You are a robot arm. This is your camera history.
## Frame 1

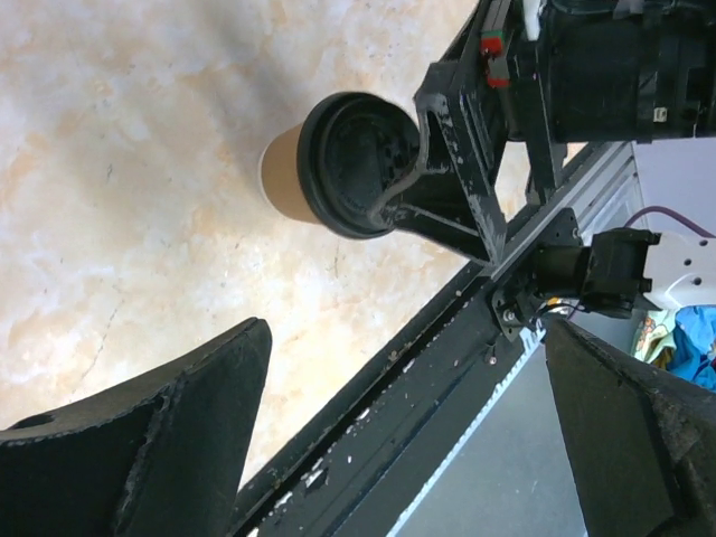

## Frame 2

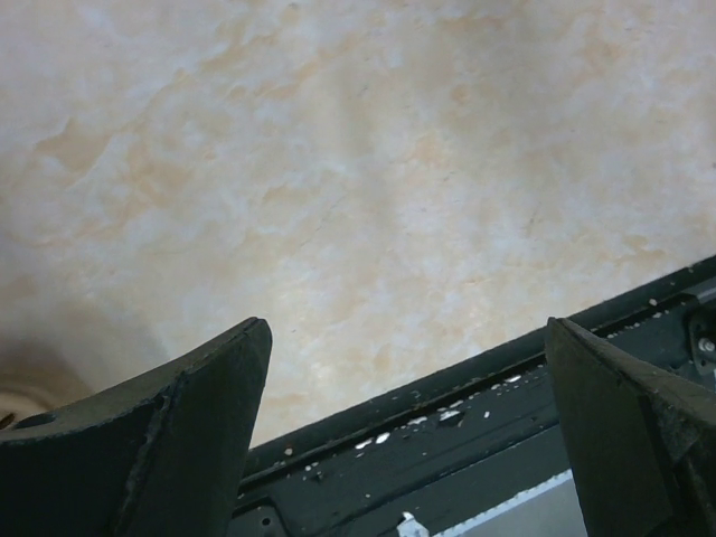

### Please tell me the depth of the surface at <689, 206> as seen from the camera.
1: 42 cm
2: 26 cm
1

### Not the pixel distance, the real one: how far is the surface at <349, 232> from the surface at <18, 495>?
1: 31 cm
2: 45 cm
1

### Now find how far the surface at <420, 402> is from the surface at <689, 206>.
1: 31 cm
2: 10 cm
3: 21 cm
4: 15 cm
1

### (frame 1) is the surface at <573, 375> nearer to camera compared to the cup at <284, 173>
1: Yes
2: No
1

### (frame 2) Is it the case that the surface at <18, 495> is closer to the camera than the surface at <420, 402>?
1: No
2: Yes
2

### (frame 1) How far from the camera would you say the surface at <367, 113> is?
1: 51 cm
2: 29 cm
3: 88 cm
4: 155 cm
2

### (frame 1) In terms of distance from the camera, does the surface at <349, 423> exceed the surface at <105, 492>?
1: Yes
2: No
1

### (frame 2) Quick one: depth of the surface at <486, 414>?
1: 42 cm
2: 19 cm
1

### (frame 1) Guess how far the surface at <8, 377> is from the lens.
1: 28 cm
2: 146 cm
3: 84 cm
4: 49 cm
1

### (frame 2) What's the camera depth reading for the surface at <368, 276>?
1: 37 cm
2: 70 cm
1

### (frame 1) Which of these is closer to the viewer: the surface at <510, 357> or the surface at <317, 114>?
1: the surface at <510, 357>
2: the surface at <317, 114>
2

